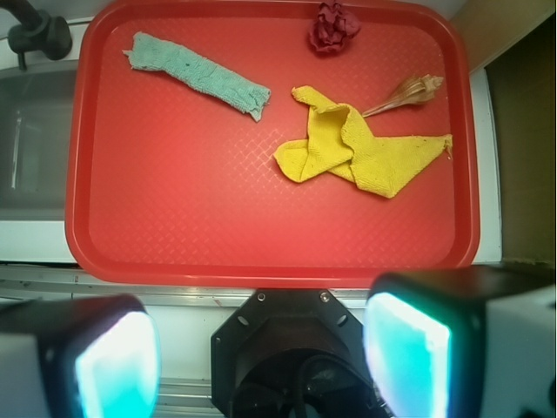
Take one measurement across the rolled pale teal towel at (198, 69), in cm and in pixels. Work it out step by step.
Actual span ≈ 3.6 cm
Opposite edges: (191, 87), (204, 56)
Span in pixels = √((204 - 191)² + (87 - 56)²) = 34 px
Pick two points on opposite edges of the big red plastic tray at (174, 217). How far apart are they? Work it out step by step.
Actual span ≈ 41.0 cm
Opposite edges: (71, 144), (474, 144)
Span in pixels = 474 - 71 = 403 px
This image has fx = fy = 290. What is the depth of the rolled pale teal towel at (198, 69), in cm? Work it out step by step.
Distance from the camera = focal length × actual span / span in pixels = 290 × 3.6 / 34 = 30.7 cm
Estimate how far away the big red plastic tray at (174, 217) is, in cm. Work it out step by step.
Distance from the camera = focal length × actual span / span in pixels = 290 × 41.0 / 403 = 29.5 cm
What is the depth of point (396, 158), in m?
0.284
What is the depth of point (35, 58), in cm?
30.0
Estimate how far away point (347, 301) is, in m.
0.284
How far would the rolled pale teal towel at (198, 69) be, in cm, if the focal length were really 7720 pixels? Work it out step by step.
Distance from the camera = focal length × actual span / span in pixels = 7720 × 3.6 / 34 = 817.4 cm
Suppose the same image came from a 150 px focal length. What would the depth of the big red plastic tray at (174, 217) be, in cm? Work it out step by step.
Distance from the camera = focal length × actual span / span in pixels = 150 × 41.0 / 403 = 15.3 cm
